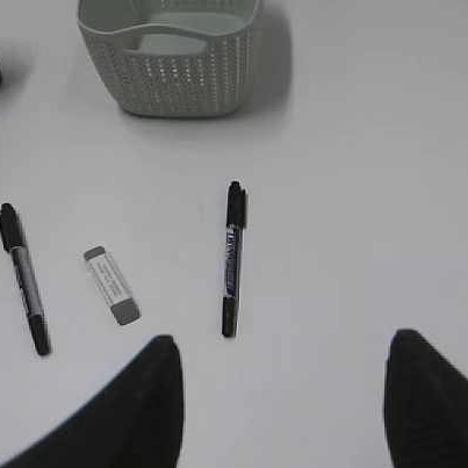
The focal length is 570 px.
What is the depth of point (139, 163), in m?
0.478
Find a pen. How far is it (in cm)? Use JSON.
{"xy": [231, 258], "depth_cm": 40.8}
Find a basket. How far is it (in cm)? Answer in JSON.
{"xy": [174, 57], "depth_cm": 44.9}
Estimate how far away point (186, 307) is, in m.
0.392
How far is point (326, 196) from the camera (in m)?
0.458
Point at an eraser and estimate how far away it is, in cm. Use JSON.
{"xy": [110, 285], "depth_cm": 38.8}
